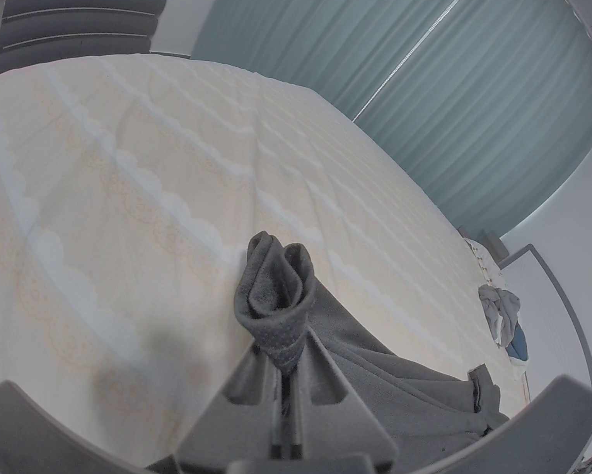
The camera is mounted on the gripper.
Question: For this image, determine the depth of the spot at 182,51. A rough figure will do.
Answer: Its depth is about 1207 mm.

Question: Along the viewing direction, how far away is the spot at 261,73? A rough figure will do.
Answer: 1348 mm from the camera.

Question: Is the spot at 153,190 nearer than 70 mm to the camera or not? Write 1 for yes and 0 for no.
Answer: 0

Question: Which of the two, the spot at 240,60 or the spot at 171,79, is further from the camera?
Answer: It would be the spot at 240,60.

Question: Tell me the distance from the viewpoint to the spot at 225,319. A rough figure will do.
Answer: 102 mm.

